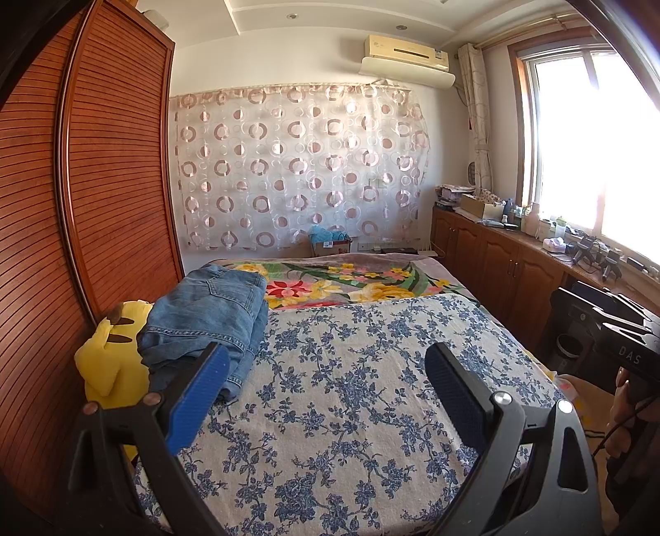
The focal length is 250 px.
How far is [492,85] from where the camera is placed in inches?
55.82

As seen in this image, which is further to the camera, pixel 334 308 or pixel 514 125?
pixel 514 125

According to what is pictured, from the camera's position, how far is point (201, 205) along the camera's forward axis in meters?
1.961

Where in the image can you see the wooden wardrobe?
[107,173]

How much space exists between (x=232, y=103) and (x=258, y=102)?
0.737 feet

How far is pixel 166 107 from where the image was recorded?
0.893m

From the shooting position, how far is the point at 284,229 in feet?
7.062

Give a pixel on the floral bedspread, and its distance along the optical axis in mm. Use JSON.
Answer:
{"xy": [351, 392], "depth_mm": 356}

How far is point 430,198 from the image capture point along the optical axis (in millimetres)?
2197

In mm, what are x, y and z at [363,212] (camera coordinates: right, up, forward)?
(316, 545, 2185)

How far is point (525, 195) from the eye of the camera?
4.944 ft

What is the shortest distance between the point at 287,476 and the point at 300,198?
2.058m

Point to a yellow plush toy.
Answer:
(109, 363)

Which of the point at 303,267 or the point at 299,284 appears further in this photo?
the point at 303,267

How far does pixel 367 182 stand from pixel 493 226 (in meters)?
1.112

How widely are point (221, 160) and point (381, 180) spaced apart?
1.389 m

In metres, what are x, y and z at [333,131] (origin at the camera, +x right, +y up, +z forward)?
(0.043, 1.188, 1.879)

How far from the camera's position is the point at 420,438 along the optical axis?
10.60 inches

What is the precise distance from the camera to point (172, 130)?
1.645 m

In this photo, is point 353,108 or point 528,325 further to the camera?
point 353,108
